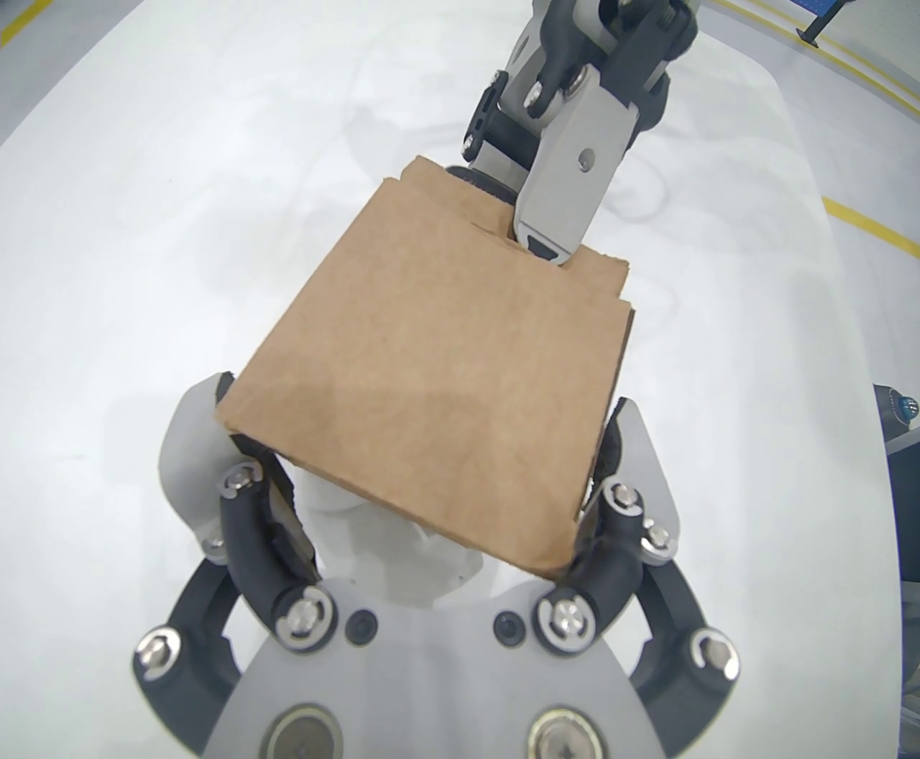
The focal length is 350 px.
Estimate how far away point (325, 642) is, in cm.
5.3
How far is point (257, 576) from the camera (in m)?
0.065
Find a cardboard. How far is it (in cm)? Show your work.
Location: (439, 372)
Opposite edges: (306, 284), (600, 434)
Size in pixels = sqrt((600 - 306)^2 + (434 - 284)^2) = 330 px
True size ≈ 8.8 cm
Depth = focal length * true size / size in pixels = 350 * 8.8 / 330 = 9.3 cm
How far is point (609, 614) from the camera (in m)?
0.062
